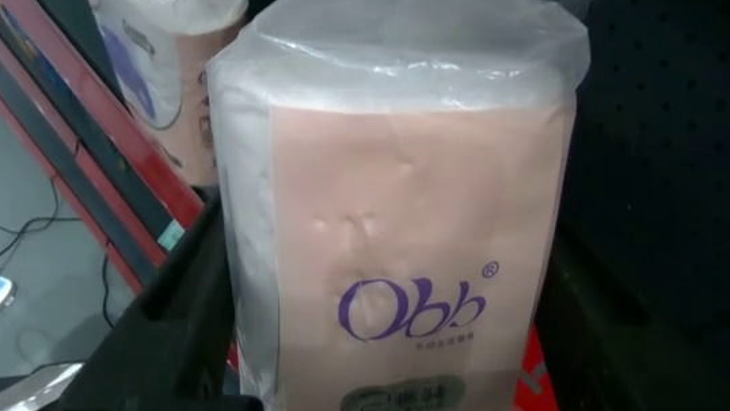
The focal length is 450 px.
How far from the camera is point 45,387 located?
856 millimetres

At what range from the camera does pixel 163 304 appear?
3.17 inches

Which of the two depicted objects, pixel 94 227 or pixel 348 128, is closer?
pixel 348 128

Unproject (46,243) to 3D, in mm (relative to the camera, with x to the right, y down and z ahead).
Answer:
(-950, 114, 1259)

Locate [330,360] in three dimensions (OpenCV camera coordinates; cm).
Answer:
(-0.7, 3.0, 8.6)

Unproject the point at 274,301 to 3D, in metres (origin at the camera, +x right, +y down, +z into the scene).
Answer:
(-0.017, 0.018, 0.082)

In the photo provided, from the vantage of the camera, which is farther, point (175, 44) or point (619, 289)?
point (175, 44)

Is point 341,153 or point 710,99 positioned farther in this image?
point 710,99

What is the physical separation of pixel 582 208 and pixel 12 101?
4.969 ft

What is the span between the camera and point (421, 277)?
0.081m

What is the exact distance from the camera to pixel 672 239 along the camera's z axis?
292mm

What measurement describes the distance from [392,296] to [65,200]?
1.536 metres

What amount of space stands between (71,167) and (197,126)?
41.35 inches

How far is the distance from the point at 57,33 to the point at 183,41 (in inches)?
12.68

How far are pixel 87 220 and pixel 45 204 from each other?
22.8 cm

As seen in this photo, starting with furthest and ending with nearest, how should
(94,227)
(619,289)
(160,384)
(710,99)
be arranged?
(94,227) → (710,99) → (619,289) → (160,384)

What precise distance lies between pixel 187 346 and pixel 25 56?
1.122 m

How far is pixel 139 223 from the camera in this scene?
0.822 metres

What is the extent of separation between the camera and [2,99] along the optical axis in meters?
1.256

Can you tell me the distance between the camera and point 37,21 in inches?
18.84

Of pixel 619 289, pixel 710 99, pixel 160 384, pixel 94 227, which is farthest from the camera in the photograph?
pixel 94 227

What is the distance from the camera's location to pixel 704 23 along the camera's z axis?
0.755 feet

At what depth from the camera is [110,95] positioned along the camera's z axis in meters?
0.437
